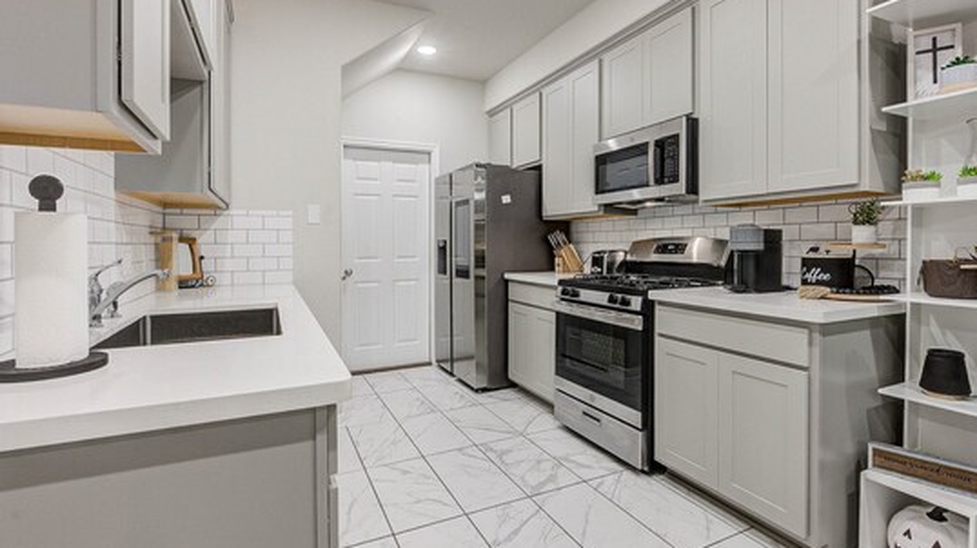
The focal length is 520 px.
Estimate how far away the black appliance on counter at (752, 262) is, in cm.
233.8
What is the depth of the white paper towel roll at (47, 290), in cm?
89.3
